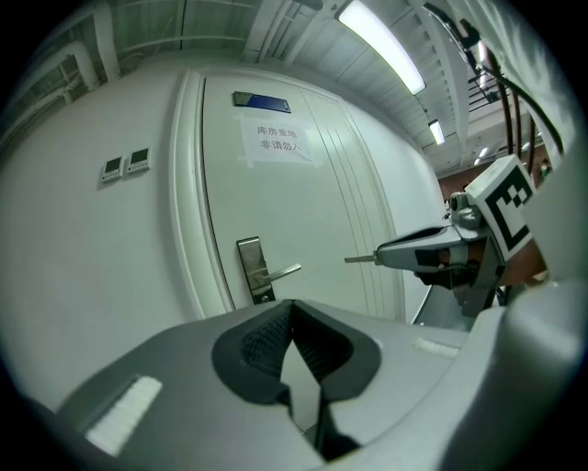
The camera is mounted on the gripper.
> Estimate depth: point [396, 189]. Measure in centimeters.
92.7 cm or so.
> How far off is point [243, 303] from whoever took this picture? Measure in centimeters.
I'd estimate 37.5 cm.
> What is the depth value of point [275, 132]? Measure in centimeters.
Estimated at 51.0 cm.
